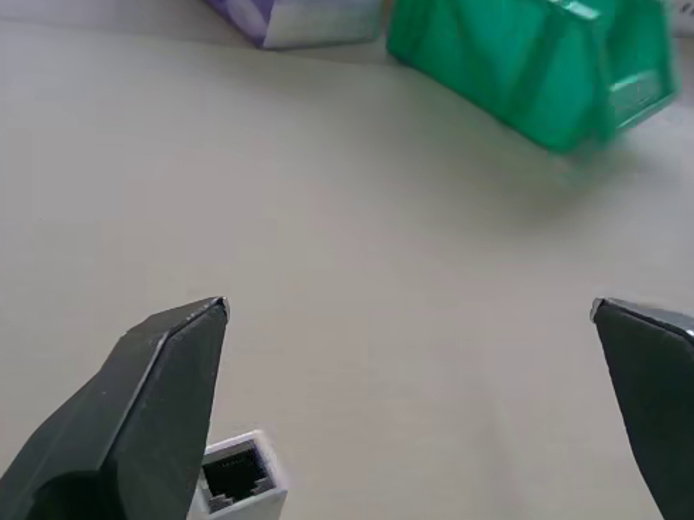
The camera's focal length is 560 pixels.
how far away is the tiny white boxy plastic coupler at <236, 499> from the camera in this shot
around 5.0 inches
How much distance separates the camera from the spot at pixel <672, 316>?
around 3.3 inches
does the spot at pixel <672, 72> sit further than 8 inches away from the lens
(Y/N)
Y
How far off is the spot at pixel <175, 512> from whoever took this picture?
around 2.9 inches
the spot at pixel <185, 338> further than 2 inches from cam
(Y/N)
Y
Tell me how far into the scene the spot at pixel <282, 40> sits, measured from the camera.
around 14.1 inches
In terms of distance from the camera, does the spot at pixel <652, 422> exceed the spot at pixel <556, 165>? (Y/N)
N
Straight-line distance, the tiny white boxy plastic coupler at <236, 499> to the spot at pixel <185, 338>?
around 2.5 inches
